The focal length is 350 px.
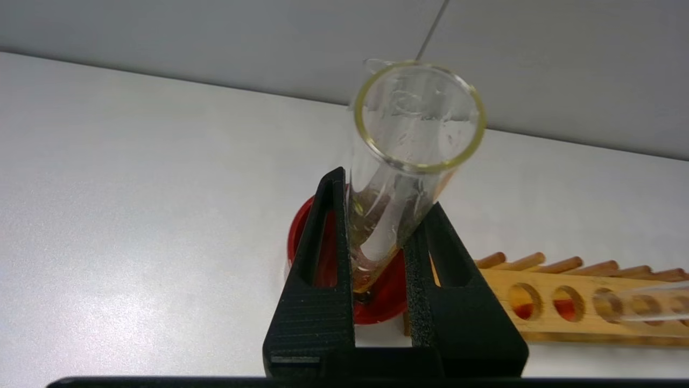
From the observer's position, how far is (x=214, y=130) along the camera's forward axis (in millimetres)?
318

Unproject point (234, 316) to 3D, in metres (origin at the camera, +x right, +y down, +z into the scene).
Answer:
(-0.078, 0.091, 0.253)

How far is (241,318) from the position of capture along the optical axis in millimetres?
253

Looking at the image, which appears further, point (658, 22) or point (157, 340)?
point (658, 22)

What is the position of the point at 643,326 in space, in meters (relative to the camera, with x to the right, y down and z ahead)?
(0.189, 0.084, 0.215)

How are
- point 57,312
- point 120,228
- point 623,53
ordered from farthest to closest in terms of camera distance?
1. point 623,53
2. point 120,228
3. point 57,312

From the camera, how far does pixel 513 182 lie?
358 mm

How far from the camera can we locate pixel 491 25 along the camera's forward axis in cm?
27.4

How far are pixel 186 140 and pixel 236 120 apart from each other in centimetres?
4.8

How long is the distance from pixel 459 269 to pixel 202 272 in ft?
0.738

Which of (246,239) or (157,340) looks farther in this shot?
(246,239)

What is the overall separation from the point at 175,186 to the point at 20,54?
20.2 centimetres

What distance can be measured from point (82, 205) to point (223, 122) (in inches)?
5.18

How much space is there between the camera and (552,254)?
32.9 centimetres

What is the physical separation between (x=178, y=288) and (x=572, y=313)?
268 mm

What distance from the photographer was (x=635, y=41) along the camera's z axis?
11.11 inches

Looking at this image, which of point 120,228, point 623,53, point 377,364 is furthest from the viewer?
point 623,53

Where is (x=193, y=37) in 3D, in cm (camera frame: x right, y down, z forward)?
(-12.5, -13.1, 29.3)

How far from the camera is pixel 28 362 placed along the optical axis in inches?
8.63

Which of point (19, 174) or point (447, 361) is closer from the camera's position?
point (447, 361)

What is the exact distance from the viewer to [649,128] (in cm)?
37.8

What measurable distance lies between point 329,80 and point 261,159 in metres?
0.099

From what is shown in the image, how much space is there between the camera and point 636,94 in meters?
0.333
